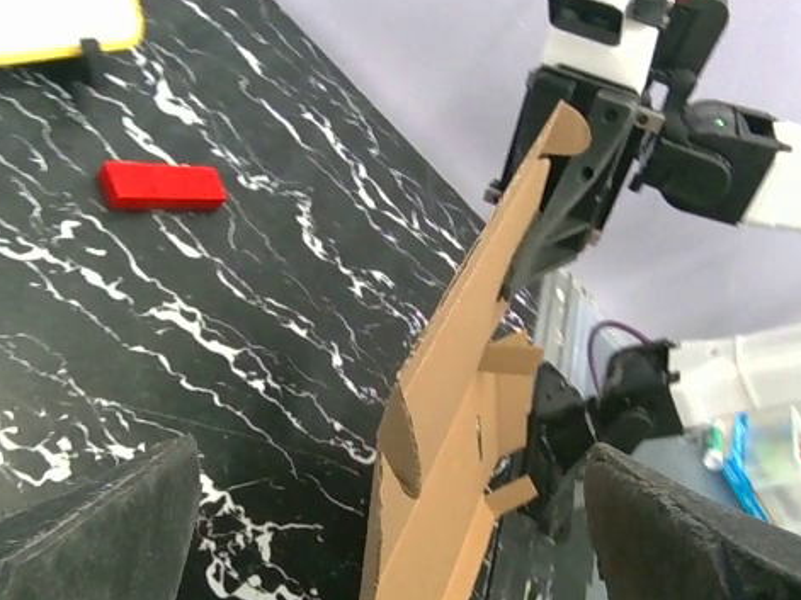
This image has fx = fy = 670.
Prompt: If this photo were rotated 90 degrees clockwise, would the red block located at x=133, y=187 end up nearer the top or bottom?
Response: Top.

Prompt: From the camera's view, which way, right or left, would the red block located at x=133, y=187 need to slide to meet the gripper?
Response: Right.

